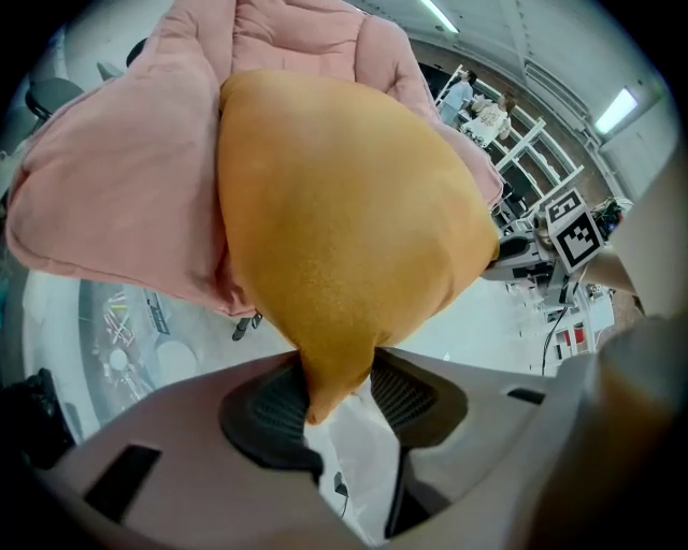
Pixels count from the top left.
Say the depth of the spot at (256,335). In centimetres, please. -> 53.2 cm
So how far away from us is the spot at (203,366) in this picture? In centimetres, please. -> 47.3 cm
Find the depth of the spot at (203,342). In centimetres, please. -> 48.8 cm
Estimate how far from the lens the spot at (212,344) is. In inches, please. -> 19.5 in
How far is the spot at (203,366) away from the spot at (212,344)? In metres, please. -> 0.115 m
